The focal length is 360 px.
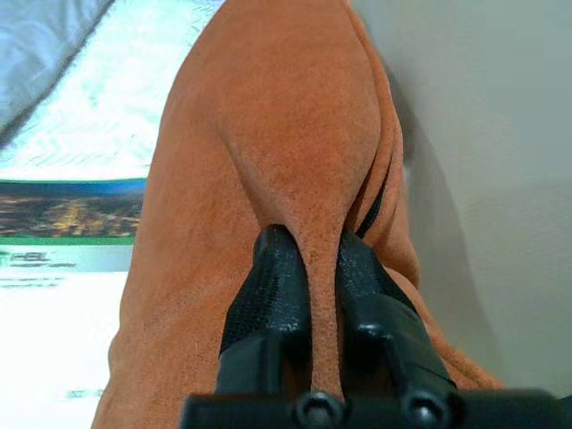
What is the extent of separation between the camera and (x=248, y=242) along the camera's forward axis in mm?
114

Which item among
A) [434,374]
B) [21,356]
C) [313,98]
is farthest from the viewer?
[21,356]

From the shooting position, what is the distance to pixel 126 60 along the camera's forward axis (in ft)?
2.059

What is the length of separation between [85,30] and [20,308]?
1.784 ft

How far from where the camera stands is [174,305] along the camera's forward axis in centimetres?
12.4

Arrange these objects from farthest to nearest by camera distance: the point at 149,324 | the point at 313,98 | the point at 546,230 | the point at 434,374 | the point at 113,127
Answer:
the point at 113,127, the point at 546,230, the point at 149,324, the point at 313,98, the point at 434,374

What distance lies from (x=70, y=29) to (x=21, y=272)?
1.592 feet

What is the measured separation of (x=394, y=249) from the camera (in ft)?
0.433

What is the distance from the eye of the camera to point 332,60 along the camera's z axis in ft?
0.392

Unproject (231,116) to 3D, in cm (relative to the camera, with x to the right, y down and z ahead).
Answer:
(-1.8, -3.2, 12.2)

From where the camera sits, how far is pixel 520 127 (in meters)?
0.186

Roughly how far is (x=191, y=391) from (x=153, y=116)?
1.665ft

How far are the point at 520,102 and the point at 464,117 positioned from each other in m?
0.044

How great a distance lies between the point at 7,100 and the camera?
1.605ft

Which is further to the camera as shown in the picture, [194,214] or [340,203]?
[194,214]

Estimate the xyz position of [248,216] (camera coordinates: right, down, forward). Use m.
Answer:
(-0.012, 0.002, 0.116)

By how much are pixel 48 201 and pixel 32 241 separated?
5.6 cm

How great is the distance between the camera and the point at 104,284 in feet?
1.159

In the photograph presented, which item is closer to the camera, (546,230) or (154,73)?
(546,230)

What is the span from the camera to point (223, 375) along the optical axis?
6.3 cm

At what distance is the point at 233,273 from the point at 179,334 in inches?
1.03

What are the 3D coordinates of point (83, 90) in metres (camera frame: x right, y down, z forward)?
(-0.314, -0.188, 0.559)

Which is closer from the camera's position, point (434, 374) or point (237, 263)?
point (434, 374)
